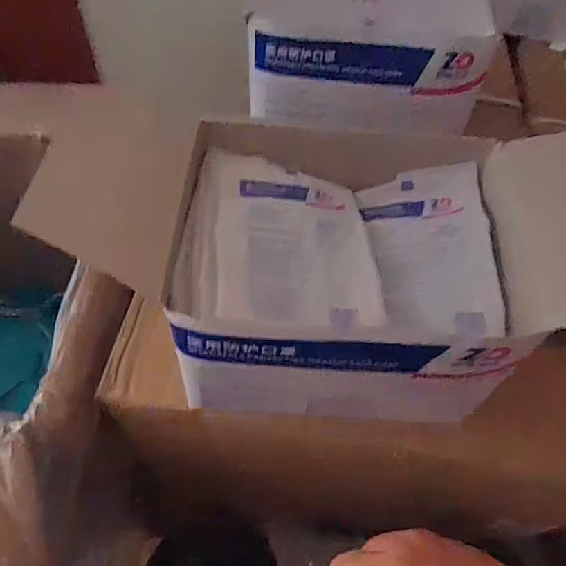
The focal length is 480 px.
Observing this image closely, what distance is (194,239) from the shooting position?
384 millimetres

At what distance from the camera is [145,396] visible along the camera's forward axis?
0.48 metres

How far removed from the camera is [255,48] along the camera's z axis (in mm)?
532

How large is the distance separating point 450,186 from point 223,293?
0.25 m

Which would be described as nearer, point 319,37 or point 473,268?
point 473,268

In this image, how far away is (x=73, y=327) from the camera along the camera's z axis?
19.41 inches

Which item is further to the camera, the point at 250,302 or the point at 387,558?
the point at 250,302

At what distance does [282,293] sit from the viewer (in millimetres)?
364

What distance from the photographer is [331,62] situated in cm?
52.7

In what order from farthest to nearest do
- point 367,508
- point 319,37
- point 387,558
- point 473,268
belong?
point 367,508 > point 319,37 > point 473,268 > point 387,558

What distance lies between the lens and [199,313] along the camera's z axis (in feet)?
1.10

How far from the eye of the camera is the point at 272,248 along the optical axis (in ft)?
1.26

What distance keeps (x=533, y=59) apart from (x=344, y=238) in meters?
0.67

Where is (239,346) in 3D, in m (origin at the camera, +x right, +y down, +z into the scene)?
(-0.030, 0.044, 0.334)

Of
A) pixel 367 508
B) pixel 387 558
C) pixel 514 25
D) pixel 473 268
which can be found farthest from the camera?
pixel 514 25

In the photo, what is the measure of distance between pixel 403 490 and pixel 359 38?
1.760 feet

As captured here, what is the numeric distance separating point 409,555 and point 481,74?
491 mm

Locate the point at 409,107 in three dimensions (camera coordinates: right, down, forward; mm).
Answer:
(143, -198, 547)

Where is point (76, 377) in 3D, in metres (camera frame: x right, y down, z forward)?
(-0.204, 0.093, 0.478)

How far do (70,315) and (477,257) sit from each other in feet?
1.30

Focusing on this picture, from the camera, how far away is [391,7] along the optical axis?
1.711 feet

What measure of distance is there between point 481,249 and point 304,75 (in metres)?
0.28

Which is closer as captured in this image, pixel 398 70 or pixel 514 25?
pixel 398 70
